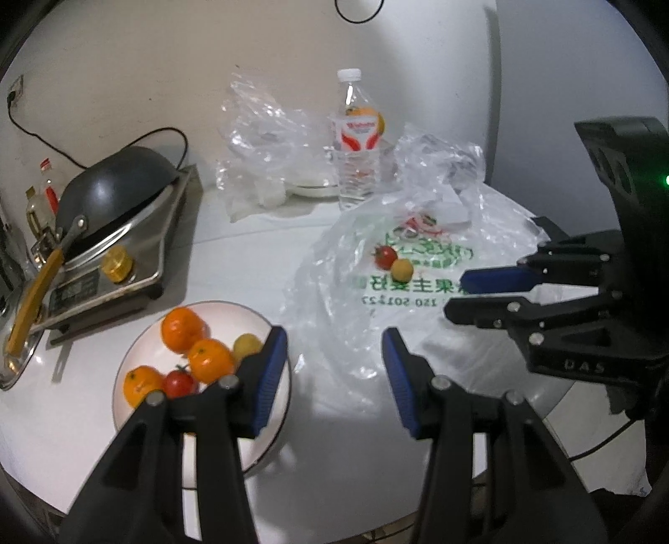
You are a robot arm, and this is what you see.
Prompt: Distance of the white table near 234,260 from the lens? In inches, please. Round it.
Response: About 13 in from the camera.

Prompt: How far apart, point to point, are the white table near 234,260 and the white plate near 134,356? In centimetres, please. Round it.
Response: It's about 19 cm.

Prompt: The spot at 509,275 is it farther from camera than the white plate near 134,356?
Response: No.

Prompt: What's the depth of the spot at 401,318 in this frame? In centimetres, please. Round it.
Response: Its depth is about 24 cm.

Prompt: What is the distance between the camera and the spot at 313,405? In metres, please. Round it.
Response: The spot at 313,405 sits about 0.18 m away.

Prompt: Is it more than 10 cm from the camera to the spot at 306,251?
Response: Yes.

